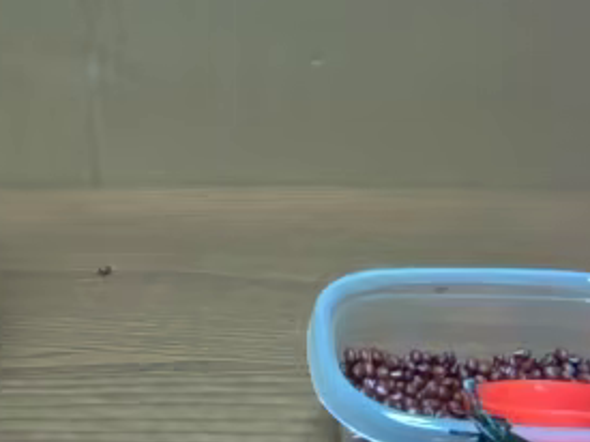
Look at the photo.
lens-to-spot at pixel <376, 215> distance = 23.1 inches.
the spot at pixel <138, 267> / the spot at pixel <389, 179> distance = 9.8 inches.
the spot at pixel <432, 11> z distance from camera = 22.8 inches.
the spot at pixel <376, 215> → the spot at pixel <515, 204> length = 4.4 inches.
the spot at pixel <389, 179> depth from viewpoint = 25.1 inches.
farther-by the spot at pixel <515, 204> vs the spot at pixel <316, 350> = 12.1 inches.
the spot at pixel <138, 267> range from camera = 19.6 inches.
